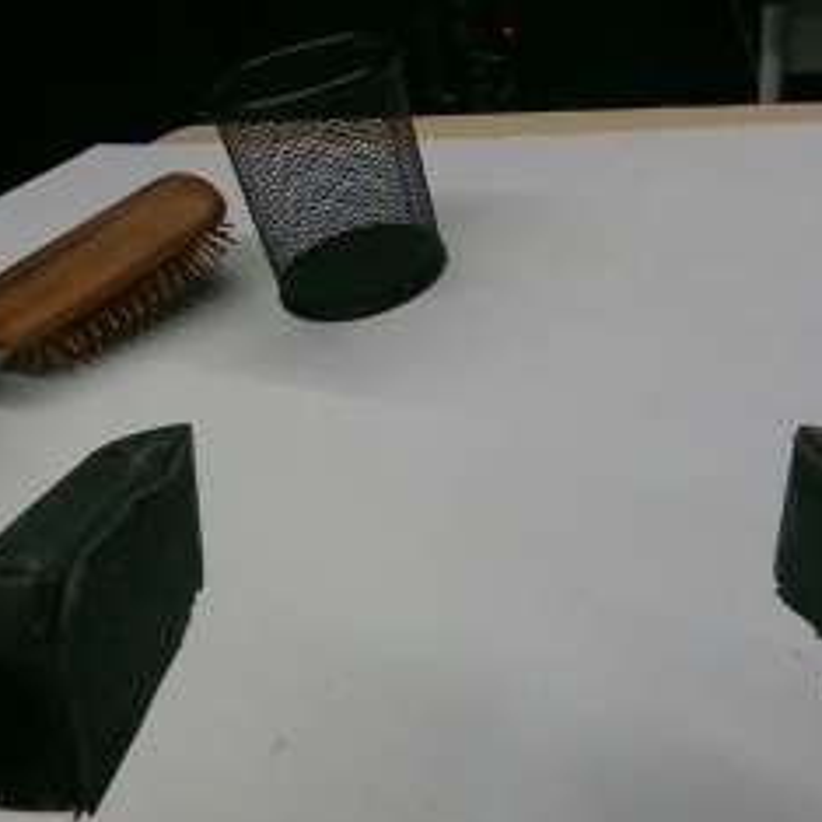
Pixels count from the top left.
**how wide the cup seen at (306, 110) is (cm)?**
about 7 cm

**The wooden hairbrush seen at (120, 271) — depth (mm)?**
about 348 mm

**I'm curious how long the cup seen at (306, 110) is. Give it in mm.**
about 125 mm

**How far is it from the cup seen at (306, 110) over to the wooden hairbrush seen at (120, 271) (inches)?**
about 5 in

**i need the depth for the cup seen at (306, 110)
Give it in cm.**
about 28 cm

